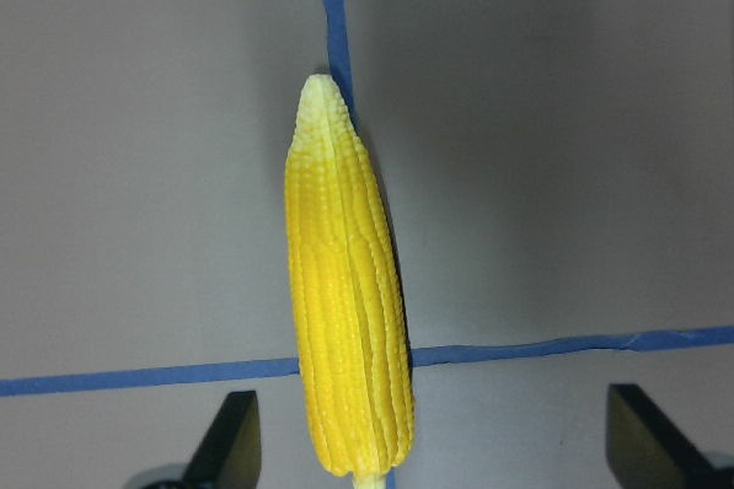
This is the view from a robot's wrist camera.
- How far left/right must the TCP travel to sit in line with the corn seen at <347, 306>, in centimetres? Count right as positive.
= -2.9
